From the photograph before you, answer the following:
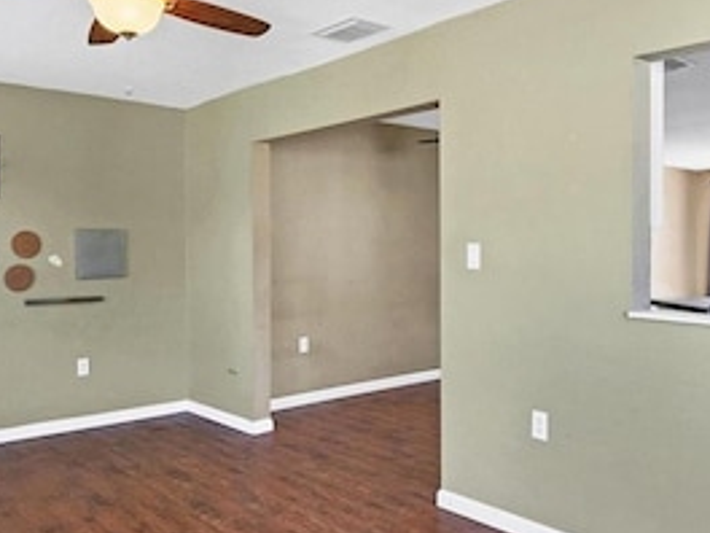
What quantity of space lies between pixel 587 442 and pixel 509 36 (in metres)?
1.79

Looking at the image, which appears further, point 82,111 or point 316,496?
point 82,111

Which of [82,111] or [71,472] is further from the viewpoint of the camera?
[82,111]

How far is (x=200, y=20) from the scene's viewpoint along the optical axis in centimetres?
295

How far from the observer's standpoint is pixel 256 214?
5209 millimetres

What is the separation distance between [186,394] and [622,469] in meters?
3.80

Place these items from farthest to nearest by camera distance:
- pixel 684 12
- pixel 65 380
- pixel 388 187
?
pixel 388 187 → pixel 65 380 → pixel 684 12

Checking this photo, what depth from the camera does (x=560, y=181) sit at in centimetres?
316

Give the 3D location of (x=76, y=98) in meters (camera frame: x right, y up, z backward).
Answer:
(-1.95, 1.19, -5.35)

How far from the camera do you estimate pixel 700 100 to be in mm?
5662

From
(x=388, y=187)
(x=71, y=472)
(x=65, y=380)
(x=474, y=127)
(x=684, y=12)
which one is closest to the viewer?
(x=684, y=12)

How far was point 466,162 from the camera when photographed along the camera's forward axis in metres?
3.59

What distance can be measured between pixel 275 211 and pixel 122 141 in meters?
1.23

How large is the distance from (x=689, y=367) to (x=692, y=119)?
439cm

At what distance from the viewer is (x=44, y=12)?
3545 millimetres

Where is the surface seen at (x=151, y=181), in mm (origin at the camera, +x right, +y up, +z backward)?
(-1521, 644, -5718)

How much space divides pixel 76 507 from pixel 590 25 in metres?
3.30

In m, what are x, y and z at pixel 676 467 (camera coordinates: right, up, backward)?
(1.20, -0.74, -2.80)

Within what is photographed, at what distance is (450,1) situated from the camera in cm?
339

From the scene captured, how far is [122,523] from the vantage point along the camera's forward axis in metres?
3.62

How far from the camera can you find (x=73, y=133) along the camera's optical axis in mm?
5342

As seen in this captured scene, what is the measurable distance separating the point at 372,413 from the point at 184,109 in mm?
2754

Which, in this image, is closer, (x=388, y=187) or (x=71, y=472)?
(x=71, y=472)
